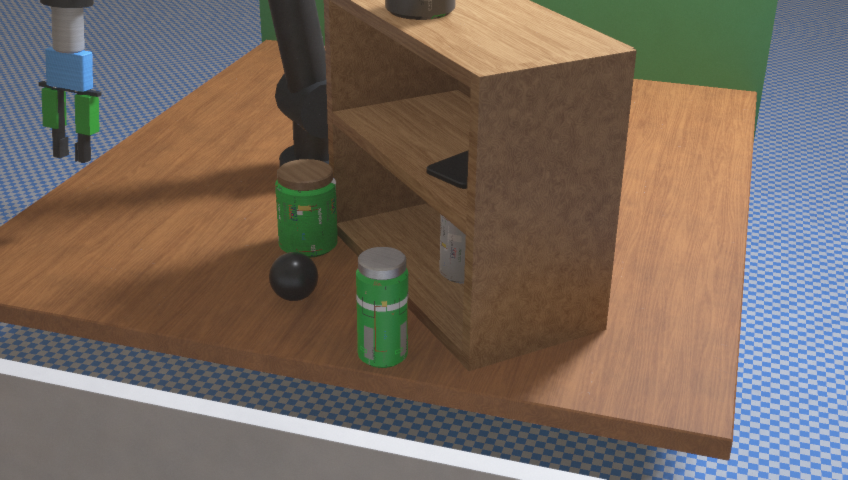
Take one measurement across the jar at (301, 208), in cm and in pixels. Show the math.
True size ~ 8.1 cm
Edge pixels: (277, 209), (336, 207)
Size in the image = sqrt((336 - 277)**2 + (209 - 207)**2) = 59 px
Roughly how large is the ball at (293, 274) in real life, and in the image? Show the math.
True size ~ 6.2 cm
Edge pixels: (293, 252), (293, 300)
Size in the image = 300 - 252 = 48 px
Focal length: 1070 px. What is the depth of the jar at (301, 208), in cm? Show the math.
Depth = focal length * true size / size in the image = 1070 * 8.1 / 59 = 146.9 cm
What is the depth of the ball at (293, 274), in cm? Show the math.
Depth = focal length * true size / size in the image = 1070 * 6.2 / 48 = 138.2 cm
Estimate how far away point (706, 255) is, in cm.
152.7
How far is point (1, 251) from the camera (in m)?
1.514
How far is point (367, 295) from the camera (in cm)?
122.2
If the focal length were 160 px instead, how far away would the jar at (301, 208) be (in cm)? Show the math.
Depth = focal length * true size / size in the image = 160 * 8.1 / 59 = 22.0 cm
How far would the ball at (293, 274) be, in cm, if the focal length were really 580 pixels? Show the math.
Depth = focal length * true size / size in the image = 580 * 6.2 / 48 = 74.9 cm
